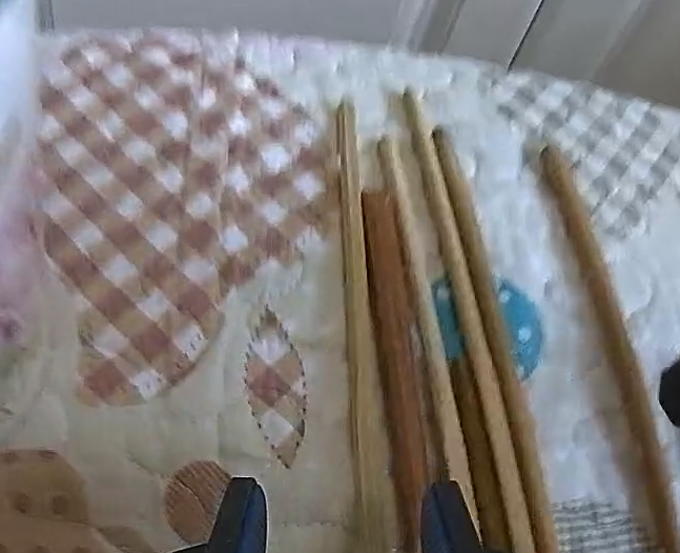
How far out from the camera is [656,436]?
0.185 m

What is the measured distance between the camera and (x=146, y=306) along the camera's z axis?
178mm

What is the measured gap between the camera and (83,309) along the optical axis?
173mm

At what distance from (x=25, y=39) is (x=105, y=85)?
0.461ft

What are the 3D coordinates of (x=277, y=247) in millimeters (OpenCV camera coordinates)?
(-19, -9, 197)

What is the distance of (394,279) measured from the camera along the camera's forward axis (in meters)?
0.194

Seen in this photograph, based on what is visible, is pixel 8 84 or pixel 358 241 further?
pixel 358 241

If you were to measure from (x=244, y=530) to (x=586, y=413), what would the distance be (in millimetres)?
129

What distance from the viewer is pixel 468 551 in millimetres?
93

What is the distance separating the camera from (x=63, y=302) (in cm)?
17.3

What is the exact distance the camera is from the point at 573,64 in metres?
0.484

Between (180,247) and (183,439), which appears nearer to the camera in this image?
(183,439)

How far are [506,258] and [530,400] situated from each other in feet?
0.168

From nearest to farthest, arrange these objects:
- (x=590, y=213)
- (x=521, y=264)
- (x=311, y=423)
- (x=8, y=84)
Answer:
(x=8, y=84)
(x=311, y=423)
(x=521, y=264)
(x=590, y=213)

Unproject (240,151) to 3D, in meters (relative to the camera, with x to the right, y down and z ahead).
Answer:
(-0.033, -0.042, 0.214)

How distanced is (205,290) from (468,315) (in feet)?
0.256

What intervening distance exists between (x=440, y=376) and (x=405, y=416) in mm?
16

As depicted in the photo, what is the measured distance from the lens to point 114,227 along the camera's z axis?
190 mm

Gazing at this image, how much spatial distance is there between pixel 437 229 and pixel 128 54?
0.438 feet

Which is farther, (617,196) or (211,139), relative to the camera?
(617,196)

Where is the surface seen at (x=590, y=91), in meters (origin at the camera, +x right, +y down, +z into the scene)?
(0.116, -0.088, 0.279)

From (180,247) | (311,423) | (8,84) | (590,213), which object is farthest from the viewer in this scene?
(590,213)

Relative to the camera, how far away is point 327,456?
0.540 ft
